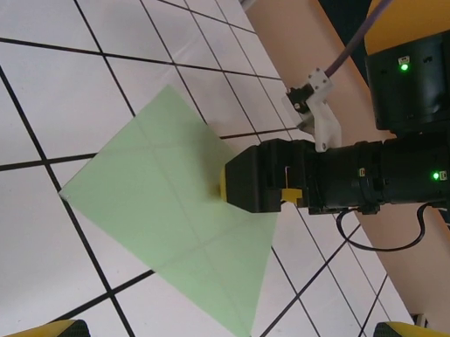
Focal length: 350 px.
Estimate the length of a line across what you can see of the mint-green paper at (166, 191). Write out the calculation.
Physical size ≈ 19.5 cm
Edge pixels: (113, 138), (260, 285)
Size in pixels = √((260 − 113)² + (285 − 138)²) = 208 px
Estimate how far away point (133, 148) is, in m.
0.298
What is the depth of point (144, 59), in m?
0.361
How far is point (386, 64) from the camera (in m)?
0.242
